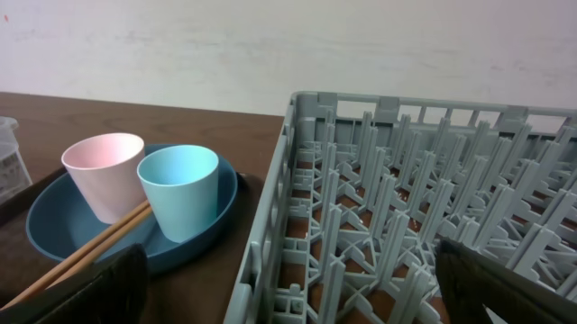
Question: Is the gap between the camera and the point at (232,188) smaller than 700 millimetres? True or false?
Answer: True

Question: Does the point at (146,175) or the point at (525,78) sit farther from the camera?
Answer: point at (525,78)

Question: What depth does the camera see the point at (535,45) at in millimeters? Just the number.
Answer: 481

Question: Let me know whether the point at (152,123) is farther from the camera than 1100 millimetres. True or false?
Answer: False

